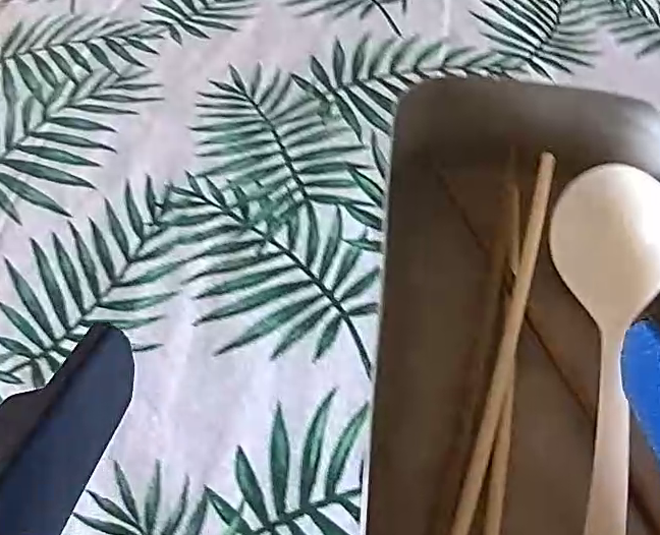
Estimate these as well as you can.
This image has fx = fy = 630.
Depth estimate for the white ladle at 615,243, please. [mm] No need to be exact. Digits only.
=> 232
Depth estimate for the metal tray at 422,172, please. [mm] No need to be exact. Digits only.
=> 259
Depth estimate for point 535,237, please. [mm] No need to be exact. Digits only.
=> 242
Depth estimate for point 488,232, please. [mm] No need to be exact. Digits only.
=> 257
